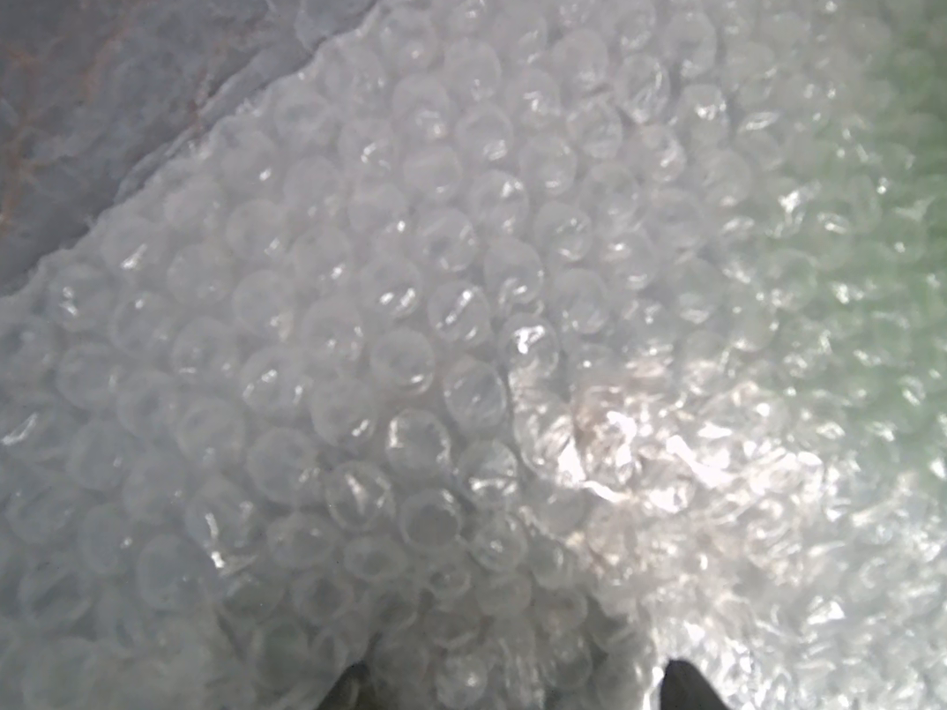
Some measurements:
left/right shift for the bubble wrap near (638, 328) - right: 2.1 cm
in-hand camera vertical offset from the gripper axis to the bubble wrap - up: 4.4 cm
tool tip to the bubble wrap along axis - 3.0 cm
